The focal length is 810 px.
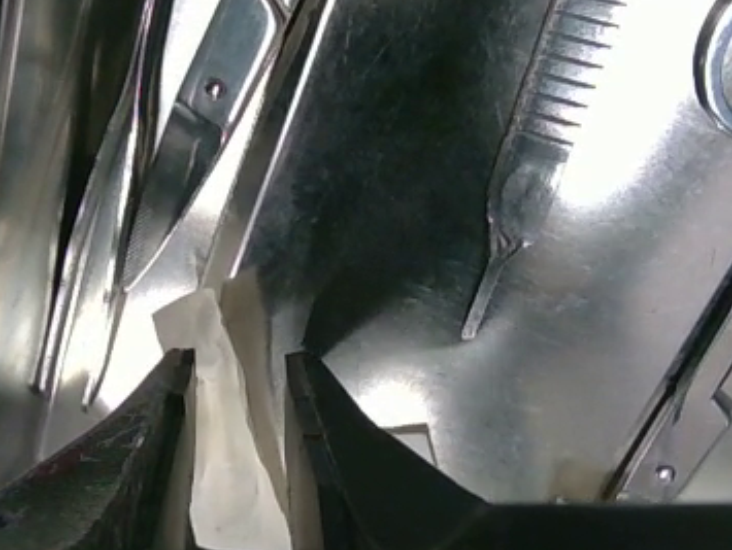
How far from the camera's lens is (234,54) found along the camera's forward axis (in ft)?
0.418

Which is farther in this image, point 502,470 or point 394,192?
point 502,470

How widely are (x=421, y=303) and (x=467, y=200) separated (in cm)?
2.1

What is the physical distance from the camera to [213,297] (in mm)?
149

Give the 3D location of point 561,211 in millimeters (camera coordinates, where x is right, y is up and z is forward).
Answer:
(31, 10, 135)

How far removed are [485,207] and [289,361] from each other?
1.65 inches

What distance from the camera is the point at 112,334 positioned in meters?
0.156

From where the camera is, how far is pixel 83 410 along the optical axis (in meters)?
0.168

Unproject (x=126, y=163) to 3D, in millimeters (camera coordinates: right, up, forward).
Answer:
(-42, 19, 137)

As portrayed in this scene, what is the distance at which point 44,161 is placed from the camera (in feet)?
0.437

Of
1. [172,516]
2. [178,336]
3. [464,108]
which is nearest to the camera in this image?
[172,516]

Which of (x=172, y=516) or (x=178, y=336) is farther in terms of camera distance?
(x=178, y=336)

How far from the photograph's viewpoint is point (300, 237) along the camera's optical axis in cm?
14.2

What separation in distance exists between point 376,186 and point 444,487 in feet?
0.203

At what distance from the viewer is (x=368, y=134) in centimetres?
13.2

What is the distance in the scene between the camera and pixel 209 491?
17.3cm

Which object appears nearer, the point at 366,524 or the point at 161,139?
the point at 366,524

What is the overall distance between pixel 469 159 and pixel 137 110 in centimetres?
5.6

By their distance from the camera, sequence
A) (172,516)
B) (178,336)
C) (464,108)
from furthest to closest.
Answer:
(178,336) → (464,108) → (172,516)

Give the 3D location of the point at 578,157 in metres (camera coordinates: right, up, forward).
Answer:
(0.033, 0.018, 0.130)

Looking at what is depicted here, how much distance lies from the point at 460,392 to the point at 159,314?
5.9 cm

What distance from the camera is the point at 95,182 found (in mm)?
138

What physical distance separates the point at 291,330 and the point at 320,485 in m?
0.066
